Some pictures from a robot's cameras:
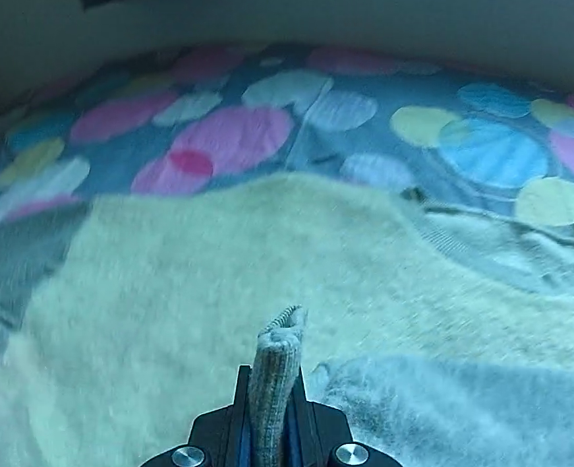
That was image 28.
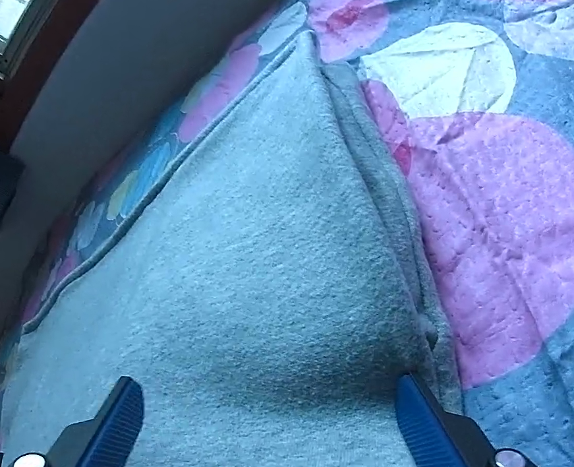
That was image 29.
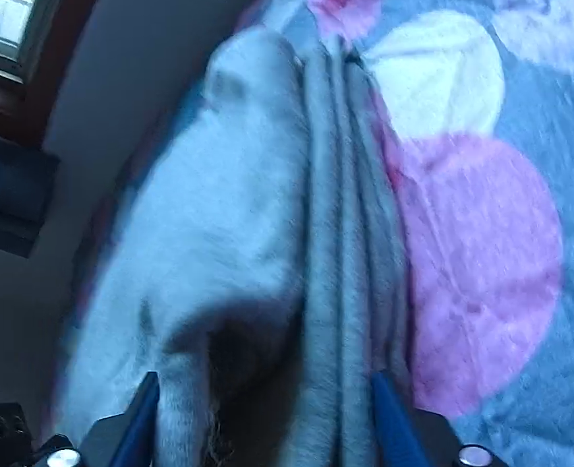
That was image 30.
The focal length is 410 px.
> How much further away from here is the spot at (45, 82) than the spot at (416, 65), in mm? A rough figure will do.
470 millimetres
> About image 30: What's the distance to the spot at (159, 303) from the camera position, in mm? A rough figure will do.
126 millimetres
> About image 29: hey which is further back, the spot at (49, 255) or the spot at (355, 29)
the spot at (49, 255)
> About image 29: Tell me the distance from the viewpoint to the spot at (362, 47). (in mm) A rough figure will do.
267 millimetres
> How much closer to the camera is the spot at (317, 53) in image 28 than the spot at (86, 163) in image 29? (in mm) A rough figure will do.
207 millimetres
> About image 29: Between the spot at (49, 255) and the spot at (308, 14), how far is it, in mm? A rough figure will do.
767 millimetres
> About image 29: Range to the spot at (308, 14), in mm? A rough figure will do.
394 millimetres
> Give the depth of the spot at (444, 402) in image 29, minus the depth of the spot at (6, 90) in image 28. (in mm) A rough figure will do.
-732 millimetres
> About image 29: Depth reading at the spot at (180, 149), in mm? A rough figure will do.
457 millimetres
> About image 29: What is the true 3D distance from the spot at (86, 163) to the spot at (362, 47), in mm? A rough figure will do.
710 millimetres
